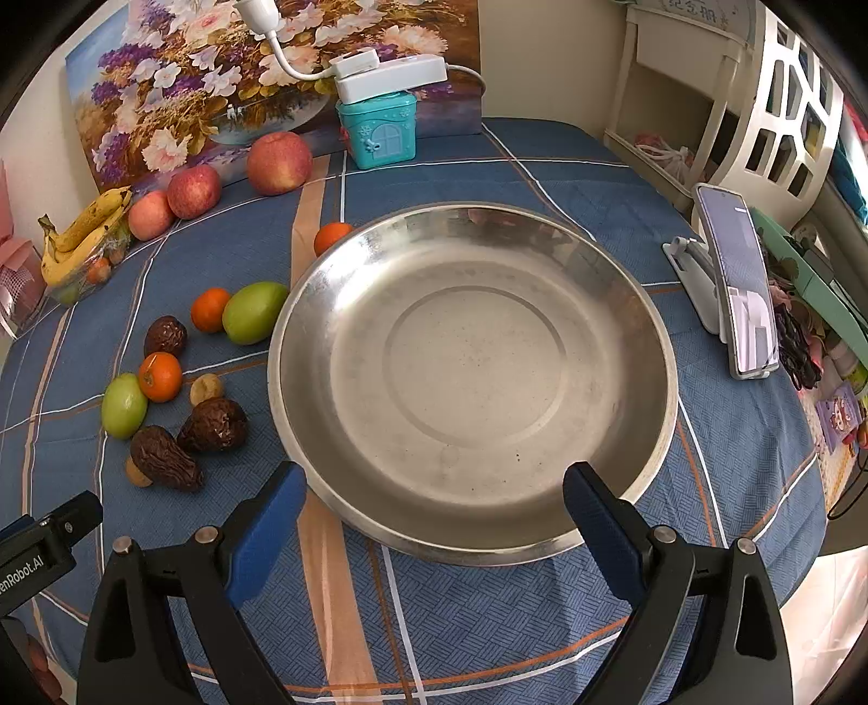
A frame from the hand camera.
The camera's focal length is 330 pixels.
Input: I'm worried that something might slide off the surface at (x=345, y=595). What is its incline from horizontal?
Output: 0 degrees
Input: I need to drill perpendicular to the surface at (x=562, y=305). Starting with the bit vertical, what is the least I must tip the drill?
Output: 7 degrees
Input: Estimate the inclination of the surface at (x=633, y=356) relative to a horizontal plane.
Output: 54 degrees
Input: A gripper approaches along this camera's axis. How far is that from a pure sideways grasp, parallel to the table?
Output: 58 degrees
